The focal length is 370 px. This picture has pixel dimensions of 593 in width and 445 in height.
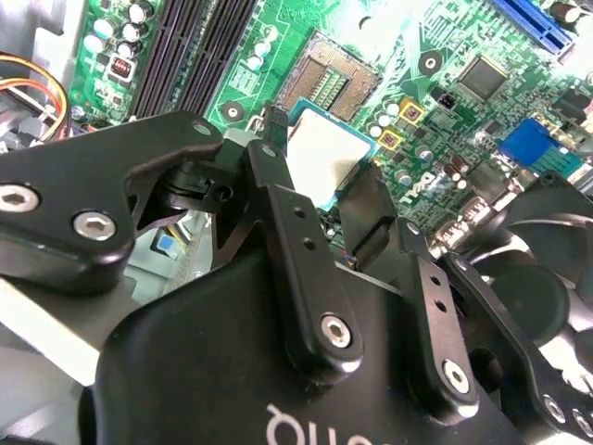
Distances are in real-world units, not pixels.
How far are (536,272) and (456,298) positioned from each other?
56 mm

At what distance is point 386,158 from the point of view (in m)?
0.22

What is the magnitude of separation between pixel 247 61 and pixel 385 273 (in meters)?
0.13

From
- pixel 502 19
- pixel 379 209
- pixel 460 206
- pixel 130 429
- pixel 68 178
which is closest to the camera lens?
pixel 130 429

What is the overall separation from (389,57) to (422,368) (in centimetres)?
15.8

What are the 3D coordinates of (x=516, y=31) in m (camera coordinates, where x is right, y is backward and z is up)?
(0.108, -0.176, 0.092)

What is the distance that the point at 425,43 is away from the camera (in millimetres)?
179

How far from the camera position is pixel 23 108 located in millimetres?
182

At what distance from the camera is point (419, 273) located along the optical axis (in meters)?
0.10

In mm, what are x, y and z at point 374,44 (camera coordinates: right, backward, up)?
(40, -180, 87)

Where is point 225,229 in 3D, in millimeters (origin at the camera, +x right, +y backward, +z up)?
(-21, -113, -3)

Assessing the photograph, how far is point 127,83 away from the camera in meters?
0.19

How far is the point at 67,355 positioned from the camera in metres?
0.06

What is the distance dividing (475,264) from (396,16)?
0.13m

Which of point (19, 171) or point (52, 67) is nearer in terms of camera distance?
point (19, 171)

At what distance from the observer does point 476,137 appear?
211 millimetres

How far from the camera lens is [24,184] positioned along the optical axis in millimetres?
63

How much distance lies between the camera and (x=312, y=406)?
61mm

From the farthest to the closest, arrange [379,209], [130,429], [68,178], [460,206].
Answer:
[460,206], [379,209], [68,178], [130,429]

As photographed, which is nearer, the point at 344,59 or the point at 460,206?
the point at 344,59

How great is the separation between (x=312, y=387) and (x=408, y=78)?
0.567ft

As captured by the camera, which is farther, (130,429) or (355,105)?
(355,105)

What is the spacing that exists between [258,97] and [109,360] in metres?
0.17
